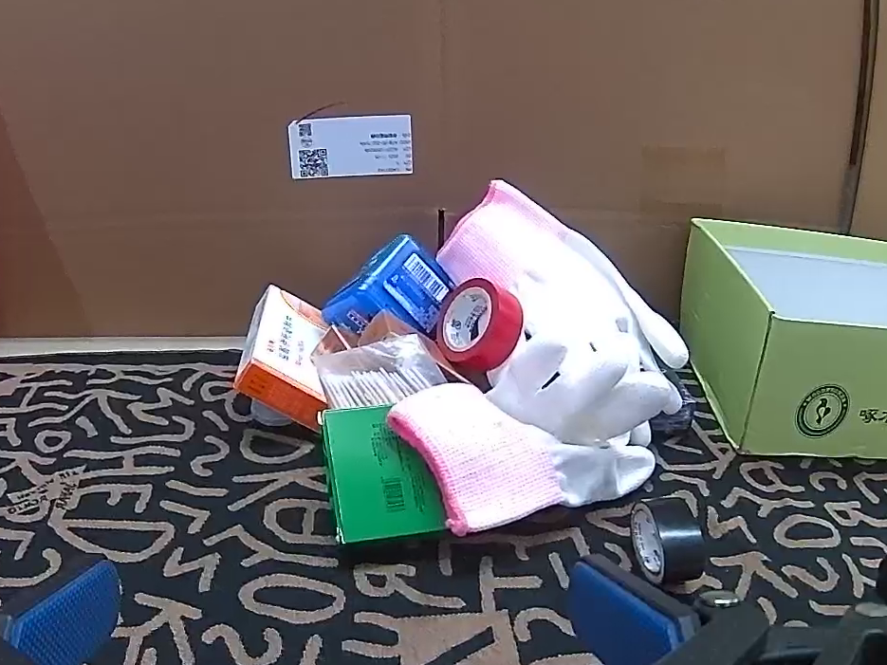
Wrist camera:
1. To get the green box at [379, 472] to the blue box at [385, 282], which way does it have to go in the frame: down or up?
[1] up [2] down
1
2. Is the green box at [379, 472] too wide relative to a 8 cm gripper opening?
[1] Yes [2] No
2
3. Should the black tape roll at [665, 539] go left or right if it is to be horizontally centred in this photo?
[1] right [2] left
2
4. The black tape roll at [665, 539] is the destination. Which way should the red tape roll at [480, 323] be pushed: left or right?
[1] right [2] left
1
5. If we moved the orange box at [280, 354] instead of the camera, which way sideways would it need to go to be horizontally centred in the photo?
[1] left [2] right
2
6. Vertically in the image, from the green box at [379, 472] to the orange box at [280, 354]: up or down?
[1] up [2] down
1
